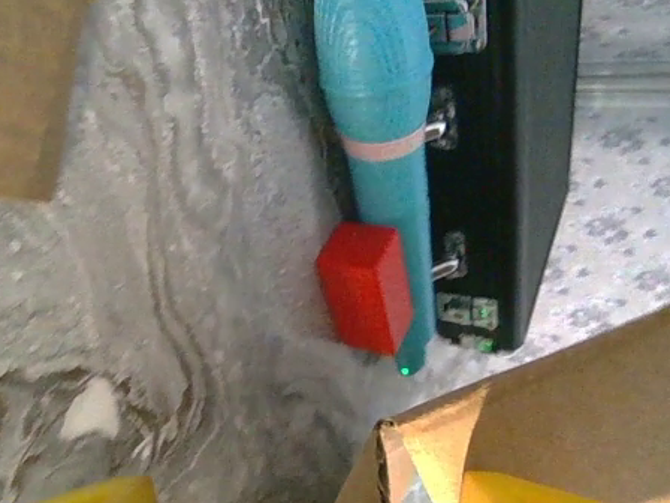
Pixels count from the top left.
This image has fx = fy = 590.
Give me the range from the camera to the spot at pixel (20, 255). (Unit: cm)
Approximately 13.3 cm.

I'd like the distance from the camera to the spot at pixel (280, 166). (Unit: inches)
9.1 in.

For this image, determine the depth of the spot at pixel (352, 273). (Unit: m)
Depth: 0.261 m.

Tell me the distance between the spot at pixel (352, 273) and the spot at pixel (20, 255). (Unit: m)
They're about 0.152 m apart.

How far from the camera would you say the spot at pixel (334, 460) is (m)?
Roughly 0.316 m from the viewpoint.

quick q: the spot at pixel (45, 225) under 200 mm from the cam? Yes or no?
Yes.

